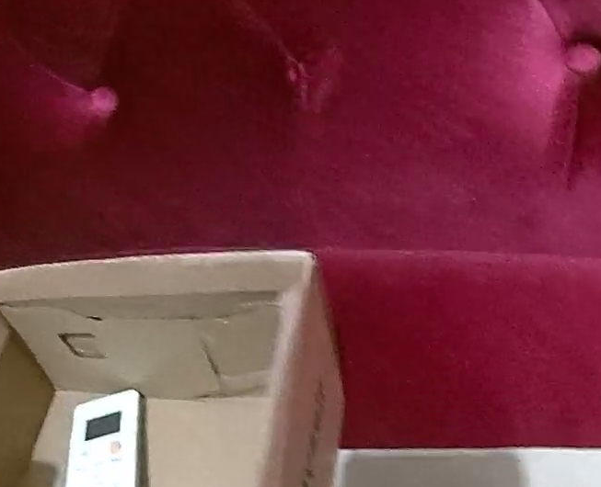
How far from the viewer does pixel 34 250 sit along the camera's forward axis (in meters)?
0.523

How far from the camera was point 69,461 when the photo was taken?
0.301m

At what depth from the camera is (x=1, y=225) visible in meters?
0.516

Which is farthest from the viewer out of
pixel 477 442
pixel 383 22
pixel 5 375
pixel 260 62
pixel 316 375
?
pixel 260 62

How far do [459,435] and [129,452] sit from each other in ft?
0.614

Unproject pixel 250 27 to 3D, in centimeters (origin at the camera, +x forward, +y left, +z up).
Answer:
(36.7, 3.7, 14.9)

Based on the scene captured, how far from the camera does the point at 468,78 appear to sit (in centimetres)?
35.0

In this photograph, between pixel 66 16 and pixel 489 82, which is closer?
pixel 489 82

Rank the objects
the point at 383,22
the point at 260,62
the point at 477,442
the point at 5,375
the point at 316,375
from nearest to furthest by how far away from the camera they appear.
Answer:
the point at 316,375
the point at 477,442
the point at 5,375
the point at 383,22
the point at 260,62

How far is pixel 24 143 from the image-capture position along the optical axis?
0.464 metres

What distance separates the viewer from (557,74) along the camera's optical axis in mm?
339

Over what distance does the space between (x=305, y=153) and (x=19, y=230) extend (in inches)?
11.83

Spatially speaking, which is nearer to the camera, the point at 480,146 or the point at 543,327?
the point at 543,327

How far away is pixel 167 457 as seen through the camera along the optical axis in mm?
310

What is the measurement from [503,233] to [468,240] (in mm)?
27

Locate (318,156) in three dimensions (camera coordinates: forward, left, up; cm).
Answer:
(40.4, -1.2, 6.3)

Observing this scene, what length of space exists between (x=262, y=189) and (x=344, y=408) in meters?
0.188

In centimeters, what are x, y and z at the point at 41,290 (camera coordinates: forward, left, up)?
(29.2, 14.3, -1.8)

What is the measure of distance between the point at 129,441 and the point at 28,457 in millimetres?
90

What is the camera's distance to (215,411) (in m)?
0.328

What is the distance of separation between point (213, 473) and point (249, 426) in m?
0.035

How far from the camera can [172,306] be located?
0.928 feet
